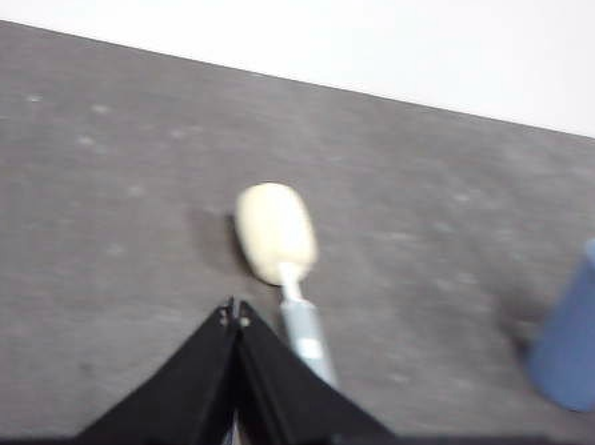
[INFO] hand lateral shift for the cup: right by 9.6 inches
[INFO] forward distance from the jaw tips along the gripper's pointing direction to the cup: 9.4 inches
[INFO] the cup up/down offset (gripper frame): down by 6.5 inches
